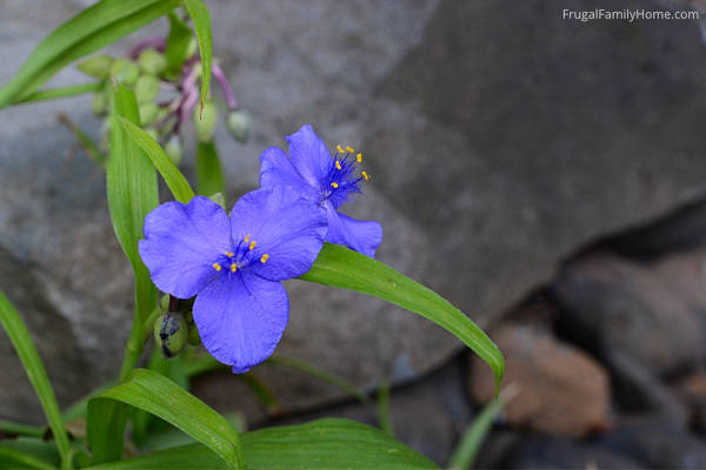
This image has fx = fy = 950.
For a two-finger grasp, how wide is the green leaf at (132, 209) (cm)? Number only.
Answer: 1.6
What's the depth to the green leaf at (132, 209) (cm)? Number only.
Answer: 32.6
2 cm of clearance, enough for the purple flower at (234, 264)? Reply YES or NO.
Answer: NO
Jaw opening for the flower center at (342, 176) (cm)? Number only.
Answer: 1.4
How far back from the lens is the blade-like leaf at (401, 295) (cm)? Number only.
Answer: 30.0
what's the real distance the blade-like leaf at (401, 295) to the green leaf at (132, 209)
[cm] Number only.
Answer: 9.8
